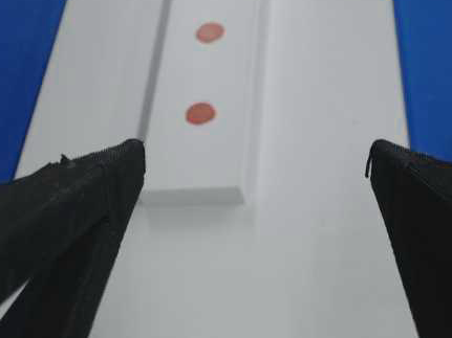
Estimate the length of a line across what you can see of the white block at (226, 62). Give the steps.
Real size ~ 6.2 cm
Edges: (161, 58), (263, 65)
Apparent size = sqrt((263 - 161)**2 + (65 - 58)**2) = 102 px
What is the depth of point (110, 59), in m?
0.445
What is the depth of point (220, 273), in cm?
33.9
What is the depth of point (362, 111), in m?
0.385
